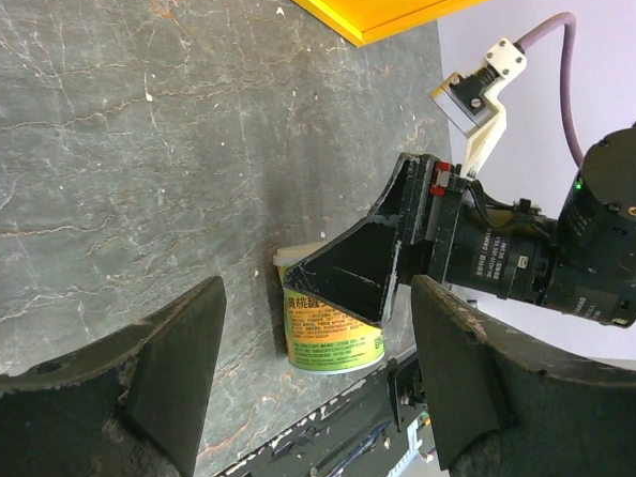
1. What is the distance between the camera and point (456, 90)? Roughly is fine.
Approximately 0.26 m
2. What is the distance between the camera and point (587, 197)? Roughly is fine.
Approximately 0.18 m
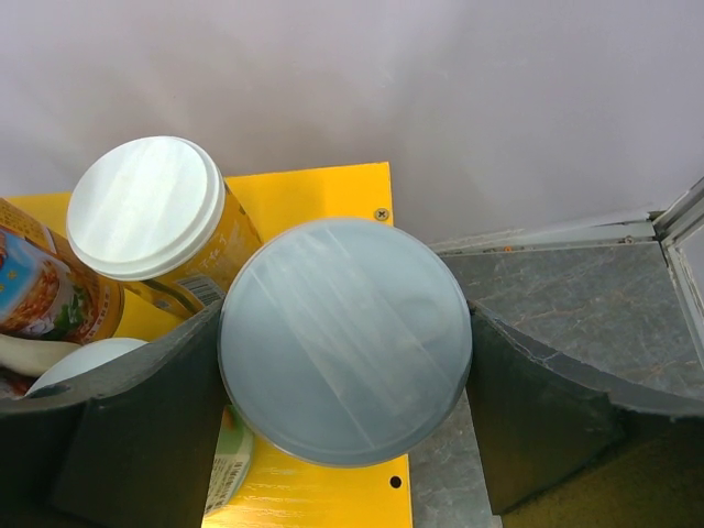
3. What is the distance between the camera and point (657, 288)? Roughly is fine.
Approximately 0.55 m
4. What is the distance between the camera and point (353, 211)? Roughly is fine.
Approximately 0.24 m
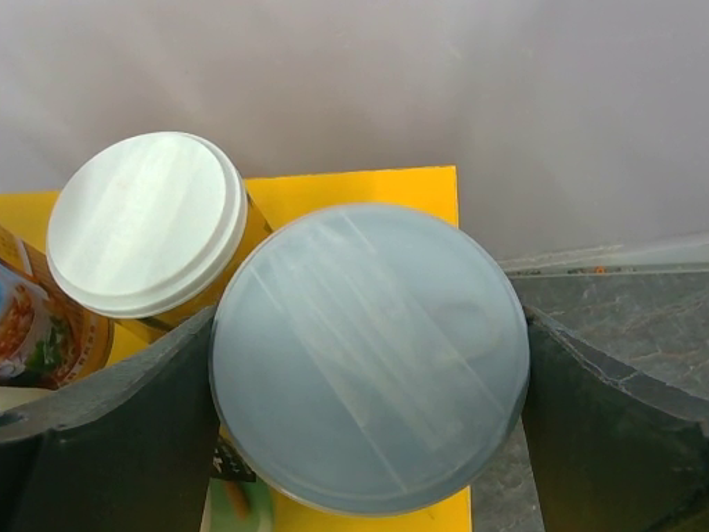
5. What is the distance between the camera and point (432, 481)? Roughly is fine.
Approximately 0.11 m
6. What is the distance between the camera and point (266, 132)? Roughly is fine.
Approximately 0.40 m
